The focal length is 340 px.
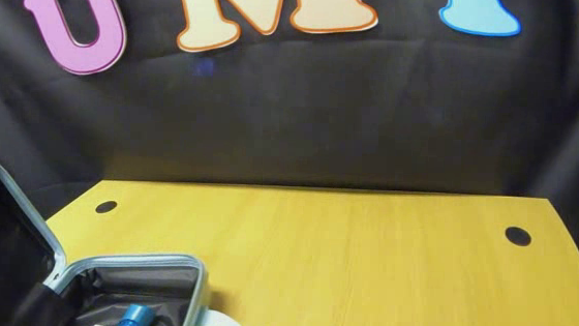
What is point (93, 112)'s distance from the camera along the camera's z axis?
0.69m

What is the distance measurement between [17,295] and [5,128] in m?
0.72

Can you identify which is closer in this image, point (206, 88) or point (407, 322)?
point (407, 322)

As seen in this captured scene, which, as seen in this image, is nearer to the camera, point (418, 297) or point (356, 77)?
point (418, 297)

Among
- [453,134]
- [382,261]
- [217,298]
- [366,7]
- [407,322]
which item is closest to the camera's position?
[407,322]

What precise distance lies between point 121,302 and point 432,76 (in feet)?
2.30

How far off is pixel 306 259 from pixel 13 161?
89.4cm

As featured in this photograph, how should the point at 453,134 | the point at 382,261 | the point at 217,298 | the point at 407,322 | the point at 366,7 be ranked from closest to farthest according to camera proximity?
the point at 407,322
the point at 217,298
the point at 382,261
the point at 366,7
the point at 453,134

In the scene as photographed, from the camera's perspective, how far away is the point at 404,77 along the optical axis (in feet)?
1.98

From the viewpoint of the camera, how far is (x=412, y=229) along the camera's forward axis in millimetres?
573

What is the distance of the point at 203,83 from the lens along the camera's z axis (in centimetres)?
64.5

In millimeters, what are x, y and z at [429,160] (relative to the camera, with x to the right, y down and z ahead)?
(302, -14, 664)

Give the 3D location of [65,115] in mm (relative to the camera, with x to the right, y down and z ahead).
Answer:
(-554, -159, 701)

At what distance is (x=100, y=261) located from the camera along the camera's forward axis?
0.39m

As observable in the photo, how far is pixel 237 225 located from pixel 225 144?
8.07 inches

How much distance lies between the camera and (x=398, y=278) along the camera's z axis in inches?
18.08

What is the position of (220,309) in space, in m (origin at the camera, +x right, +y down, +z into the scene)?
(-0.084, 0.228, 0.408)

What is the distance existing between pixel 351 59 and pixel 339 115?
12.7 cm

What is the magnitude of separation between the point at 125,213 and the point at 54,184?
360mm

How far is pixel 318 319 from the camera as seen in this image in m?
0.39

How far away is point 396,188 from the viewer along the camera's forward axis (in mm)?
702

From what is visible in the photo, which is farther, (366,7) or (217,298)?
(366,7)

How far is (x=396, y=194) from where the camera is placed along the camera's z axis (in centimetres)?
69.2
